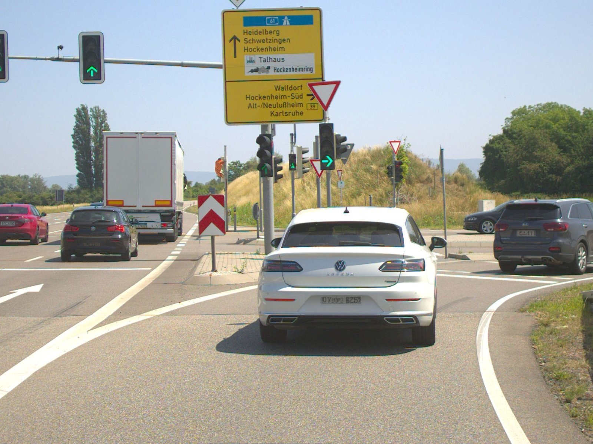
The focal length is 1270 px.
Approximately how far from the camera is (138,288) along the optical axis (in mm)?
21726

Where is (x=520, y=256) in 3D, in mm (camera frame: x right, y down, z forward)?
(4844, 747, 27525)

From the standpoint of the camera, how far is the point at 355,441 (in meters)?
8.05

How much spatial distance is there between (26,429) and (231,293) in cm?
1241

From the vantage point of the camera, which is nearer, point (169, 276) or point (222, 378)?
point (222, 378)

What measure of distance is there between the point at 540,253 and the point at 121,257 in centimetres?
1057

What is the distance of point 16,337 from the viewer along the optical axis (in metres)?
14.1

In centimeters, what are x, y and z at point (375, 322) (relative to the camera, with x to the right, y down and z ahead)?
(74, 94, 1186)

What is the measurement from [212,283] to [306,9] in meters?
12.3

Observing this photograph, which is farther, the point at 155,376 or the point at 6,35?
the point at 6,35

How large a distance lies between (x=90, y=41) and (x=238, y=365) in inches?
895

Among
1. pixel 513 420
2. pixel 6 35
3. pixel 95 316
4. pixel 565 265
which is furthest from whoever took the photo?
pixel 6 35

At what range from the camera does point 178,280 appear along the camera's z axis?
24.2 meters

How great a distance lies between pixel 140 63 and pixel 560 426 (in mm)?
26010

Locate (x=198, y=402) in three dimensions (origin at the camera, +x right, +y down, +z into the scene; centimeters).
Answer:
(-74, 136, 961)

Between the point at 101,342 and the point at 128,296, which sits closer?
the point at 101,342

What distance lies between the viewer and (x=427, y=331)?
39.7ft

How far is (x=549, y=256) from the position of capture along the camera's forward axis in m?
27.2

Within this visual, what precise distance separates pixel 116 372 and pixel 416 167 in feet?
220

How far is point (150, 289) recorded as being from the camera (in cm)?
2186

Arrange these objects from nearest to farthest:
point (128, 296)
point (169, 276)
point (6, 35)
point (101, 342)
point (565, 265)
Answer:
point (101, 342) → point (128, 296) → point (169, 276) → point (565, 265) → point (6, 35)

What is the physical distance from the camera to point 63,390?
10.1m

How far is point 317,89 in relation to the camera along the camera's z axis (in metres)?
33.4
